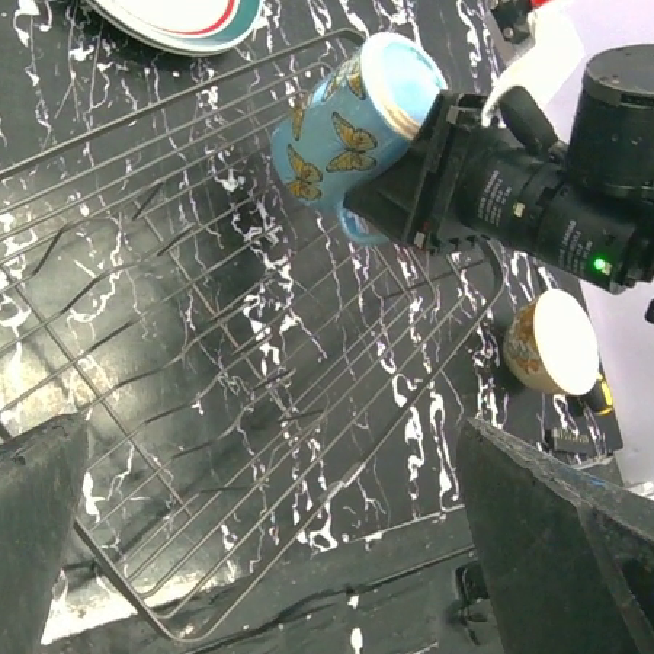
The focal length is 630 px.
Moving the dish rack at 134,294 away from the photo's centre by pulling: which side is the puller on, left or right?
left
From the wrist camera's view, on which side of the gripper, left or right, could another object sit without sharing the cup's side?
left
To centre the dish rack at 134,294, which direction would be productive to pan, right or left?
left
